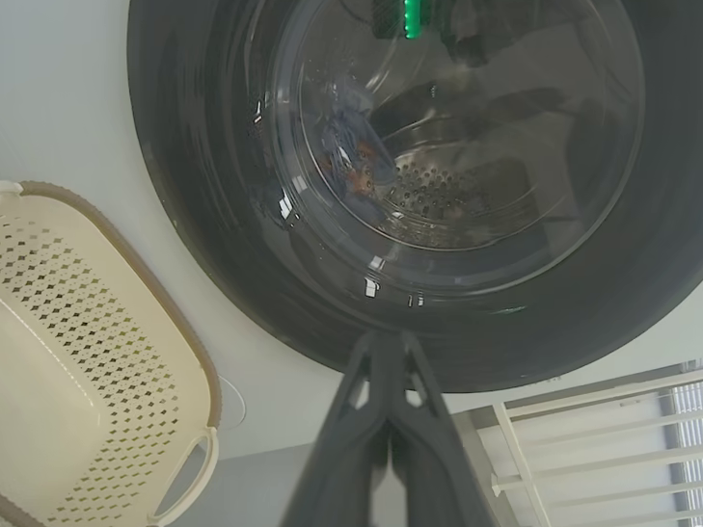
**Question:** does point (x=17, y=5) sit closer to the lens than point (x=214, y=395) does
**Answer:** Yes.

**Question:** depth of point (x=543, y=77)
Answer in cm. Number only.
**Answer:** 36.1

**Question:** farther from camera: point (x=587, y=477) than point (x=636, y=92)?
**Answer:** Yes.

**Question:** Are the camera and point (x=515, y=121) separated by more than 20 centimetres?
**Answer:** Yes.

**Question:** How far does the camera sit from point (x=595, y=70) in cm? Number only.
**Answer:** 34.6

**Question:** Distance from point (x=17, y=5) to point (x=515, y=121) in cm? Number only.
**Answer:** 41.0

